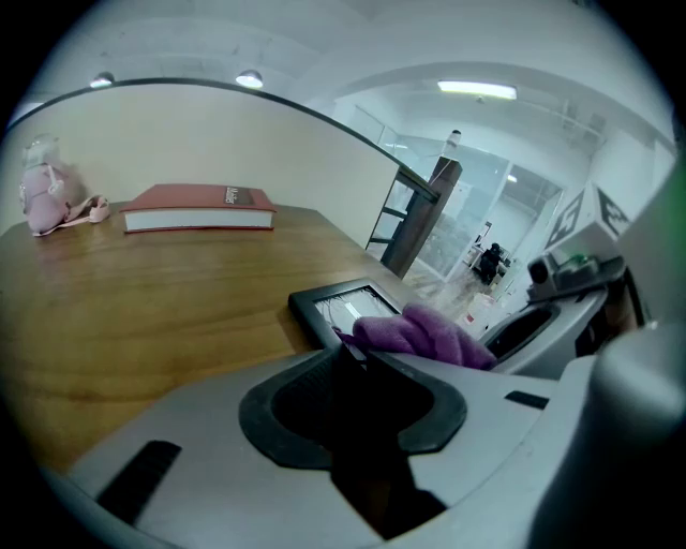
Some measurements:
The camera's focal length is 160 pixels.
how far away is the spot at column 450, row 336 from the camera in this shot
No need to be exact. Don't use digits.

seventy-three millimetres

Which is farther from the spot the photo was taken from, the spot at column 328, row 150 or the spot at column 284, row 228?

the spot at column 328, row 150

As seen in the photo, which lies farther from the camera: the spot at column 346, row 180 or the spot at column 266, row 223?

the spot at column 346, row 180

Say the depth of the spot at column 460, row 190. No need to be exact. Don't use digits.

two thousand two hundred seventy-nine millimetres

